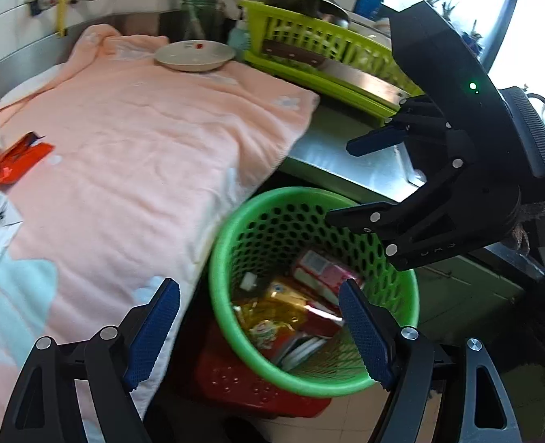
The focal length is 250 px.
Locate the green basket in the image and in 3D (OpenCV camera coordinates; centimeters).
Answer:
[343,384], at (7.1, 15.9, 20.0)

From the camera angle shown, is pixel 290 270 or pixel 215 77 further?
pixel 215 77

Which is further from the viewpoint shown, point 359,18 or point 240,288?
point 359,18

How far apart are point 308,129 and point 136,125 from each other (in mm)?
273

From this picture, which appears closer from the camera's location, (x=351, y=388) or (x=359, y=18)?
(x=351, y=388)

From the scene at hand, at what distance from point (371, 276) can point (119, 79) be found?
0.578m

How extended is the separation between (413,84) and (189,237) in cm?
48.4

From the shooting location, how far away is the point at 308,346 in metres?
0.366

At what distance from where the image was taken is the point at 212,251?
10.14 inches

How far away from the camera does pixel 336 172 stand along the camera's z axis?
348mm

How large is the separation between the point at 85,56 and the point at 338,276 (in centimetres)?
71.6

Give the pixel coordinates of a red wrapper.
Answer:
[20, 159]

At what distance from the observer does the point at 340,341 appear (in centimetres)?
38.1

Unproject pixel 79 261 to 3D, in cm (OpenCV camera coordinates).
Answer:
(-16.6, 3.6, 16.7)

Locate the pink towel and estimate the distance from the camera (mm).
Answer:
(144, 165), 250 mm

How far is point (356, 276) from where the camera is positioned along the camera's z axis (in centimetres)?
36.5

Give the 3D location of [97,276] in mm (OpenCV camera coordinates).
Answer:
(-144, 46, 166)

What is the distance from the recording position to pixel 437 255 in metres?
0.112

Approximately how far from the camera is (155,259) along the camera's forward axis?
0.193m

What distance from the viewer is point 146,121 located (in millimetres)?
297
